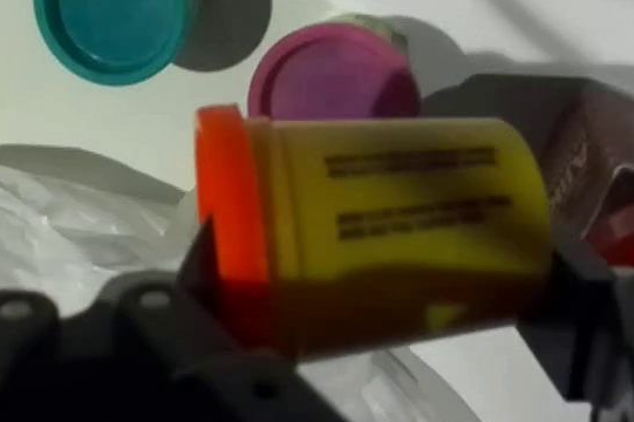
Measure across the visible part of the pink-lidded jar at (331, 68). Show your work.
Physical size ≈ 4.5 cm
Edges: (254, 71), (410, 66)
Size in pixels = √((410 - 254)² + (71 - 66)²) = 156 px
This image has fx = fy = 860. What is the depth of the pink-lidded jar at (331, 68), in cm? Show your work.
Depth = focal length × physical size / size in pixels = 860 × 4.5 / 156 = 24.8 cm
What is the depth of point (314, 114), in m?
0.260
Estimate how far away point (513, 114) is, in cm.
29.2
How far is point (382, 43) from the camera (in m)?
0.248
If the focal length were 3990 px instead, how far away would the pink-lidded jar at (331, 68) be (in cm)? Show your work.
Depth = focal length × physical size / size in pixels = 3990 × 4.5 / 156 = 115.1 cm
